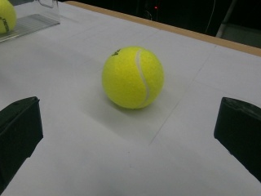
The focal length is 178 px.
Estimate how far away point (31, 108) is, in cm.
8.0
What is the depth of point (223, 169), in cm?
15.2
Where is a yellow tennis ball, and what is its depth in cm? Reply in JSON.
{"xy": [132, 78], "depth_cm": 16.1}
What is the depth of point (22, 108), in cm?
7.6
